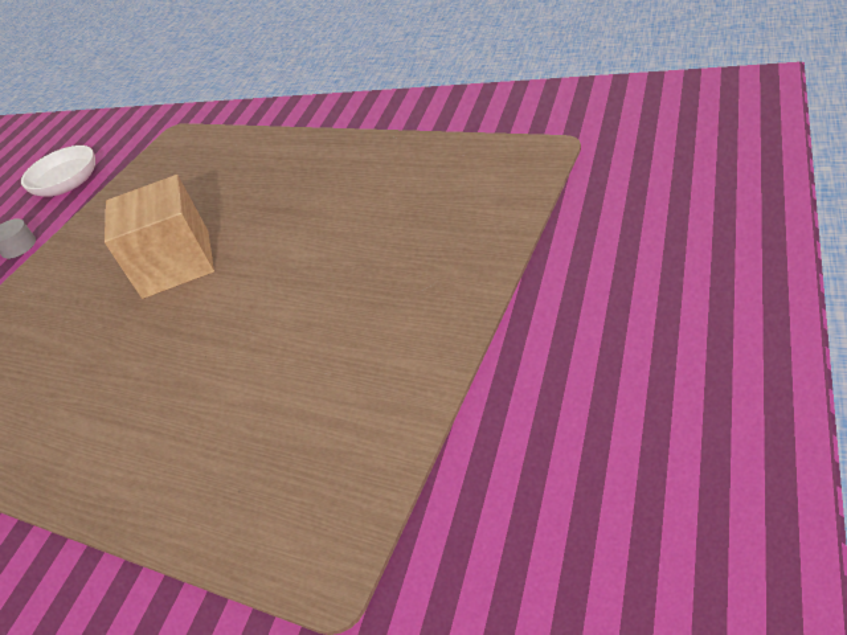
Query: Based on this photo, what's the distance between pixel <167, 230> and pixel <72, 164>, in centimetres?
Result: 25.6cm
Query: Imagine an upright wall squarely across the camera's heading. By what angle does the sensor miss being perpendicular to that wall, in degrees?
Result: 47 degrees
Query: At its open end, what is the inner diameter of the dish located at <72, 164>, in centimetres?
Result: 6.0cm
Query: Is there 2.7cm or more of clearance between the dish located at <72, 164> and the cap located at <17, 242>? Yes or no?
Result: Yes
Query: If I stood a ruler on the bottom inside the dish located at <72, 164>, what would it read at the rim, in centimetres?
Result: 1.0cm
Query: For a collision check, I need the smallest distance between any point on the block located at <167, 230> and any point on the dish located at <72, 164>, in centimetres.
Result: 14.8cm
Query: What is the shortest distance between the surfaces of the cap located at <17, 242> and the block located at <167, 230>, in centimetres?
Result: 11.5cm
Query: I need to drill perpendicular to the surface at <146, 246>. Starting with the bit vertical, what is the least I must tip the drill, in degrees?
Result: 90 degrees
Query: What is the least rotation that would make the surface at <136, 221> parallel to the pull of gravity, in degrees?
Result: 89 degrees
